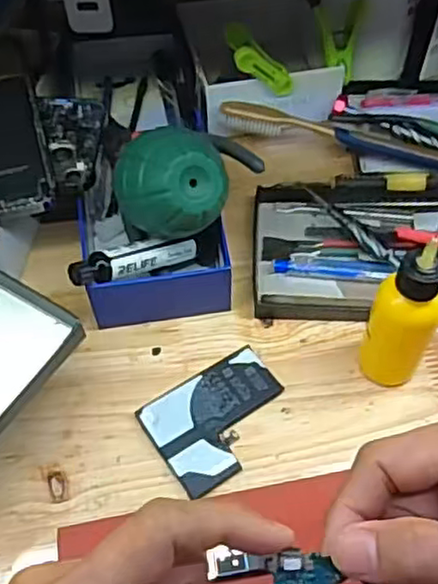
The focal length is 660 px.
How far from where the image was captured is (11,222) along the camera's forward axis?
0.422 meters

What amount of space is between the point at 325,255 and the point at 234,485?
0.161 meters

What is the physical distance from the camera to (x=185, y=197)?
34.8cm

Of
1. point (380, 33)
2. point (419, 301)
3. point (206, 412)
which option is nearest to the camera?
point (419, 301)

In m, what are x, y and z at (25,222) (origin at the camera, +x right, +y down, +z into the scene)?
(-0.122, -0.043, 0.429)

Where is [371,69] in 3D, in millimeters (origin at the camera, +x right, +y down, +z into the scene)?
(112, -162, 488)

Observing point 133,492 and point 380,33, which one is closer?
point 133,492

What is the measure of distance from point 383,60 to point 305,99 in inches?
2.64

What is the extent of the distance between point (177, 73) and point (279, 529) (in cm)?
38.6

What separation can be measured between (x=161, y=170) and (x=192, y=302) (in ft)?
0.295

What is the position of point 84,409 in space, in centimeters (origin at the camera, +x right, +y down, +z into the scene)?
(-7.5, 6.6, 36.8)

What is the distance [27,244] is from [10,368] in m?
0.123

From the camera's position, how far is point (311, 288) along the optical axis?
411 millimetres

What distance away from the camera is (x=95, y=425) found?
1.192ft

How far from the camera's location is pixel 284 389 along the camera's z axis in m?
0.372

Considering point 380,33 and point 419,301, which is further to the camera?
point 380,33

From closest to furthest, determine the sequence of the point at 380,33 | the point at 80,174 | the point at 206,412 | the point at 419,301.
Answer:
the point at 419,301 < the point at 206,412 < the point at 80,174 < the point at 380,33

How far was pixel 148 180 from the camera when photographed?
13.77 inches

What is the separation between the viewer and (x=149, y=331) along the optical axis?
39.7cm

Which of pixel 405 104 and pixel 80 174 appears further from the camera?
pixel 405 104

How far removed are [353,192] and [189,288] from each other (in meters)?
0.133

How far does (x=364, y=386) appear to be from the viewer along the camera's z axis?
37.6cm

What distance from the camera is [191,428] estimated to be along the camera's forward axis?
354mm
